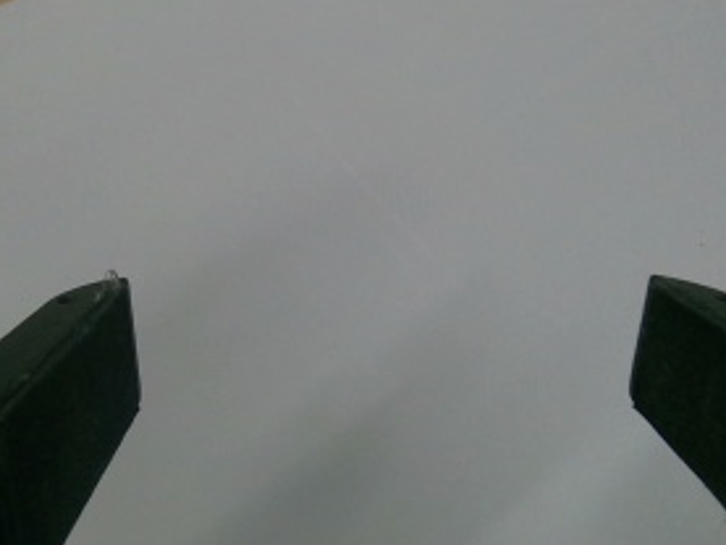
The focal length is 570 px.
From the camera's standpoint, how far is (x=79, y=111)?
0.243 metres

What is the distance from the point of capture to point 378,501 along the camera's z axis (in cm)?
14.4

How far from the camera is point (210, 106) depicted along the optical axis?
24.2 cm

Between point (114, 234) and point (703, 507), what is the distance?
195 mm

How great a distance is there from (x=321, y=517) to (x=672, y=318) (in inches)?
3.70

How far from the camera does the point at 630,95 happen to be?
23.6cm

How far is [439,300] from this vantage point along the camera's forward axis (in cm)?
17.9

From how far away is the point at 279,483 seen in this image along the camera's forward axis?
0.478 ft

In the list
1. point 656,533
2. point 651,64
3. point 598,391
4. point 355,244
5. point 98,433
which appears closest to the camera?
point 98,433

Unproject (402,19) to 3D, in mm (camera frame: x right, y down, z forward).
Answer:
(19, -123, 276)

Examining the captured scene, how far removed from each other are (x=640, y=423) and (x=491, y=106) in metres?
0.136

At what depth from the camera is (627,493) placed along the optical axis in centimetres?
14.5

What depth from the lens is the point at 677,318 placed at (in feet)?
0.298

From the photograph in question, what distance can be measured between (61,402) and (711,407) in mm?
88

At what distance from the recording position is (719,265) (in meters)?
0.185

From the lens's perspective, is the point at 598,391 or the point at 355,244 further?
the point at 355,244

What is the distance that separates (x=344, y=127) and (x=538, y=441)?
14.0cm

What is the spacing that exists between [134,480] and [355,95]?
6.77 inches

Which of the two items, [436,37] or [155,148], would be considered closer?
[155,148]

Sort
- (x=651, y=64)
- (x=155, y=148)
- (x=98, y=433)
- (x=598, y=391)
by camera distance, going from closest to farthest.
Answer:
1. (x=98, y=433)
2. (x=598, y=391)
3. (x=155, y=148)
4. (x=651, y=64)

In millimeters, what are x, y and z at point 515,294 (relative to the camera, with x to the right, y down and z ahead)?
(46, 7, 179)

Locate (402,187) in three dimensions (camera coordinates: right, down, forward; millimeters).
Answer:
(14, -31, 210)

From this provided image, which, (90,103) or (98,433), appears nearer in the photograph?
(98,433)
